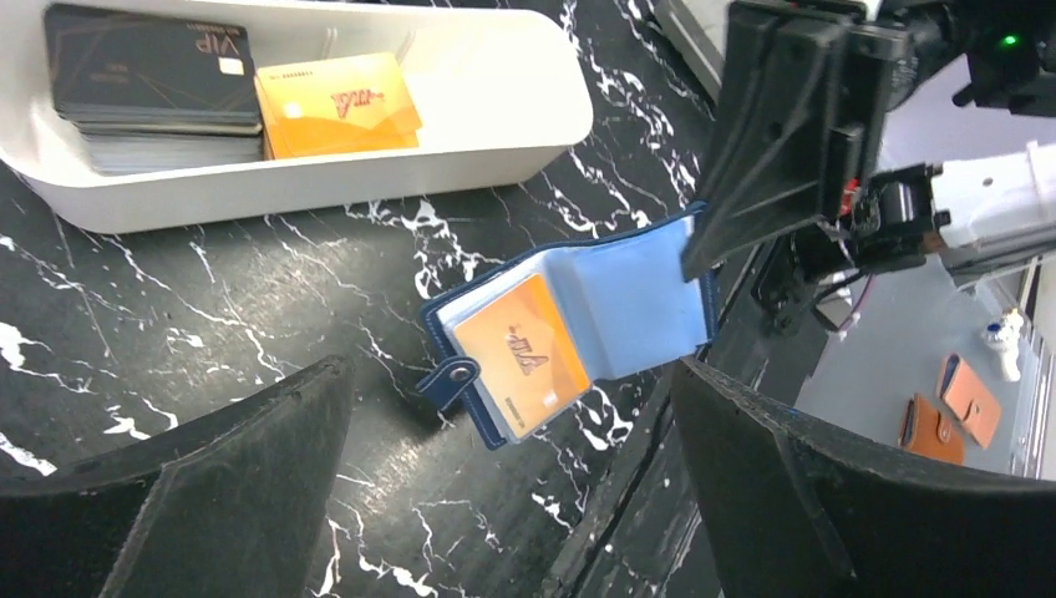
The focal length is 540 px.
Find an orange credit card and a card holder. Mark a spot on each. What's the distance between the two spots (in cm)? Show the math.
Orange credit card: pixel (514, 336), depth: about 27.6 cm
Card holder: pixel (635, 312), depth: about 28.2 cm
Offset in the image plane: about 6.4 cm
Depth offset = 28.2 - 27.6 = 0.6 cm
Total distance = sqrt(offset in the image plane^2 + depth offset^2) = sqrt(6.4^2 + 0.6^2) = 6.4 cm
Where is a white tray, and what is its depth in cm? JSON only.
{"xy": [493, 74], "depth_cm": 43.4}
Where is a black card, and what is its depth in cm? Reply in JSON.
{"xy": [133, 62], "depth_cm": 26.8}
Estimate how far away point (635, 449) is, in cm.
45.1
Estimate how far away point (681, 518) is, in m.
0.458
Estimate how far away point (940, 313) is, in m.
0.729
